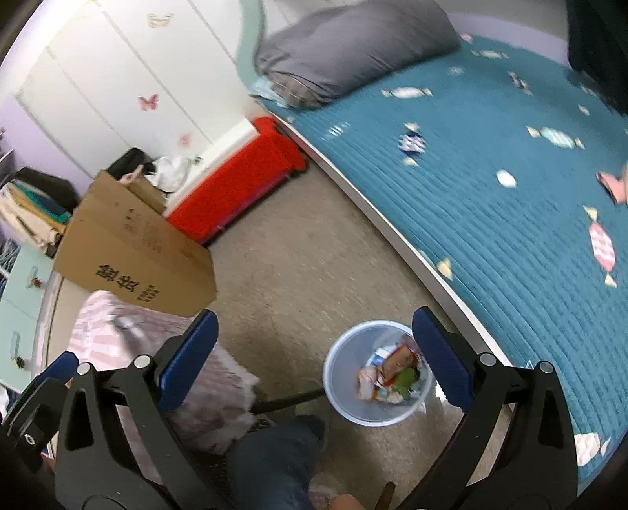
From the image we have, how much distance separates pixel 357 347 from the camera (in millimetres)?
599

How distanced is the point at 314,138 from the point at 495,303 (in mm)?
682

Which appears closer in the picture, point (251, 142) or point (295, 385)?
point (295, 385)

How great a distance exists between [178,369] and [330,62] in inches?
35.83

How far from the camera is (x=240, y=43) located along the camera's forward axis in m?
0.95

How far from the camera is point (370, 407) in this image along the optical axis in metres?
0.53

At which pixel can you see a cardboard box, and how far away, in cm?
(130,251), 79.6 cm

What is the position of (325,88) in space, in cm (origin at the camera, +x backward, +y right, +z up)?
(-73.1, 3.7, 53.9)

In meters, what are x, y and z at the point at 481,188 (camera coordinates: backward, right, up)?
(-0.380, 0.320, 0.102)

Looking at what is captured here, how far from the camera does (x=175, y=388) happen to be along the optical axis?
0.07m

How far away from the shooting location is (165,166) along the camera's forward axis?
1.12 metres

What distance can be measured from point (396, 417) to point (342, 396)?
6.30 inches

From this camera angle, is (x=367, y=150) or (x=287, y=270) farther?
(x=287, y=270)

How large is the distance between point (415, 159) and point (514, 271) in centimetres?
32.7

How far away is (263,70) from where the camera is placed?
93.7 cm

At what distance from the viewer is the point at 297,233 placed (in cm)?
114.5

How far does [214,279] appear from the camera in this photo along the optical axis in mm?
1244

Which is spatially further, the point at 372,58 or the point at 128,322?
the point at 372,58
